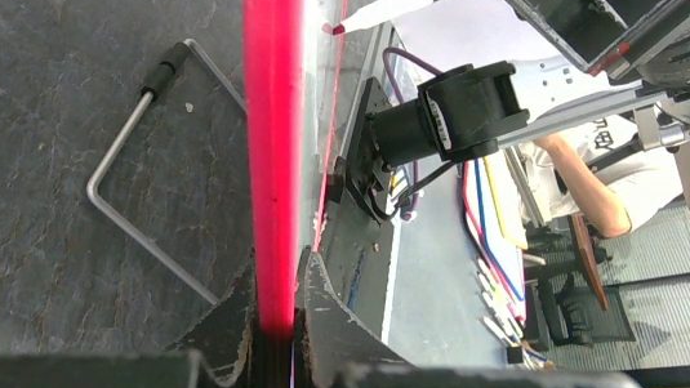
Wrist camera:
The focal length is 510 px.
> how much further does the gripper need to advance to be level with the bent metal rod seen at [128, 227]
Give it in inches. Use a full sentence.
The forward offset of the bent metal rod seen at [128, 227] from the gripper's fingertips along the gripper's pointing direction is 2.9 in.
> How far do I need to slide sideways to line up with the bent metal rod seen at [128, 227] in inches? Use a full sentence.
The lateral offset of the bent metal rod seen at [128, 227] from the gripper fingertips is 3.1 in to the left.
